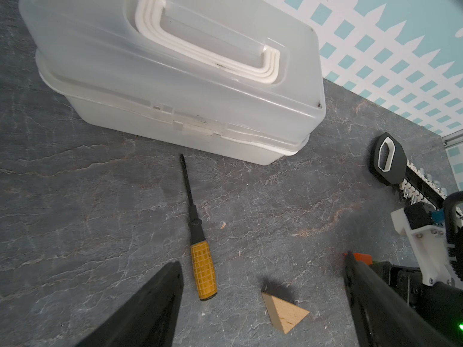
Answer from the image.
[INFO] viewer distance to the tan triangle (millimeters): 232
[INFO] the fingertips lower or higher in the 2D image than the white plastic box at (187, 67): lower
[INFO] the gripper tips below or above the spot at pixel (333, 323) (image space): above
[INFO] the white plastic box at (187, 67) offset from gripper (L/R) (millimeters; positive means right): -59
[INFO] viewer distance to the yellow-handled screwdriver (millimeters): 218
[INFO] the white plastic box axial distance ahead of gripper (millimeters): 116
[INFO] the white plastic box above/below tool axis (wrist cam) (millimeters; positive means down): -79
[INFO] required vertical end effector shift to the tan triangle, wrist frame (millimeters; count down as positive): 163
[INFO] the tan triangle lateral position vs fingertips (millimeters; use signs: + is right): 28
